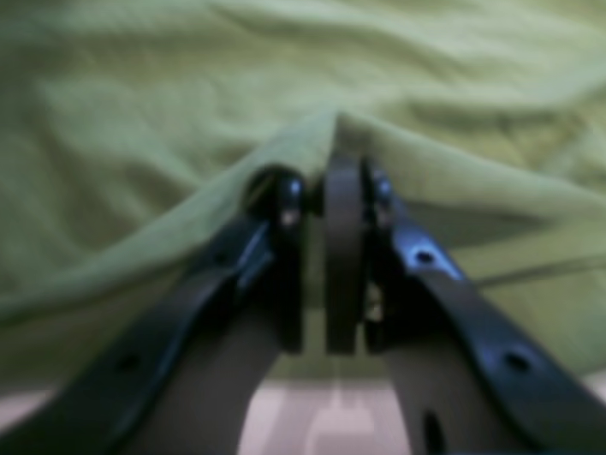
Please report the distance between the lens and the spot at pixel x=525, y=358.
Answer: 6.2 cm
the camera and the spot at pixel x=104, y=326 more than 44 cm apart?
Answer: No
depth from camera for the spot at pixel x=171, y=310
Answer: 7.4 cm
Compute the depth of the spot at pixel x=533, y=154 in camera coordinates.
Answer: 25.6 cm
What's the camera's distance to the spot at pixel x=434, y=332?
Answer: 7.4 cm
What's the depth to the spot at pixel x=454, y=306?
Answer: 7.1 cm
The spot at pixel x=416, y=259: less than 18 cm from camera?
Answer: Yes
